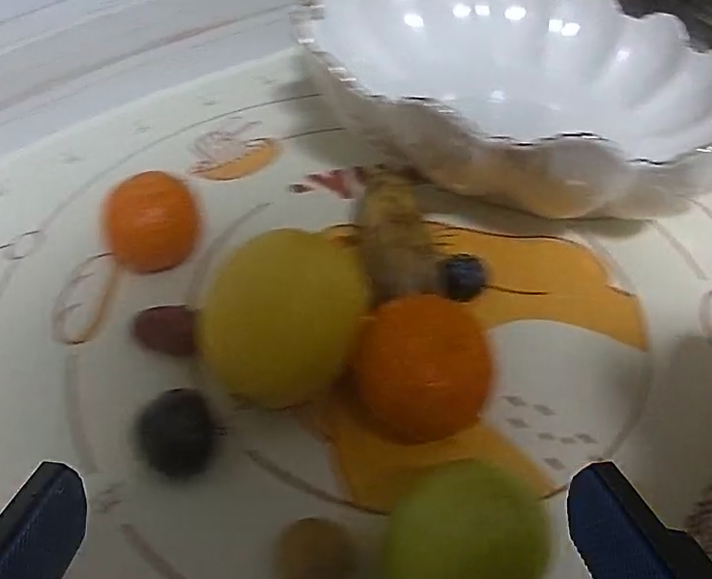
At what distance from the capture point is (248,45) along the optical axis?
0.448 m

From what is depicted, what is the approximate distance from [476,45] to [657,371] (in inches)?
11.15

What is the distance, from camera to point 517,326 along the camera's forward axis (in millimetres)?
239

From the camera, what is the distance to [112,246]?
0.240 metres

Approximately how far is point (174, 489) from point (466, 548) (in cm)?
9.9

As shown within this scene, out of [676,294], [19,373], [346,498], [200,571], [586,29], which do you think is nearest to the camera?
[200,571]

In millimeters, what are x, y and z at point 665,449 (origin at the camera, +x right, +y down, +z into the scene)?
(116, 59, 196)

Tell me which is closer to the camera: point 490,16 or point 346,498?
point 346,498

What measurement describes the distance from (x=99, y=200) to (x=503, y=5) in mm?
323

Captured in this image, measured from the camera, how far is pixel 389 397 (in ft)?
0.586

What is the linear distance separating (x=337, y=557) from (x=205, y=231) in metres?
0.173

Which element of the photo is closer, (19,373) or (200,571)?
(200,571)

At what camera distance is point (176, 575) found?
6.32 inches

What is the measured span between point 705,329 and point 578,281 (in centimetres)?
6.6

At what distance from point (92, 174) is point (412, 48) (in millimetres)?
231

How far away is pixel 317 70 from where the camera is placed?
27.4 centimetres

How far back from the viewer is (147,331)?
0.706 ft

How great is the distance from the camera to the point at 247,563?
16.5 cm

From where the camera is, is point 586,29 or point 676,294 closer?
point 676,294

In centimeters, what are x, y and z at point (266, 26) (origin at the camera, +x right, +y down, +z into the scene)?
(-7.7, -23.1, 48.2)

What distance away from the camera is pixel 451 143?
23.3 cm

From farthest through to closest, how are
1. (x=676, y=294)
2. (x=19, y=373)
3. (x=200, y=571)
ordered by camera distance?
(x=676, y=294)
(x=19, y=373)
(x=200, y=571)

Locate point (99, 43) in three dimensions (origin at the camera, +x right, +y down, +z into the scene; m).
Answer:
(-0.203, -0.198, 0.416)
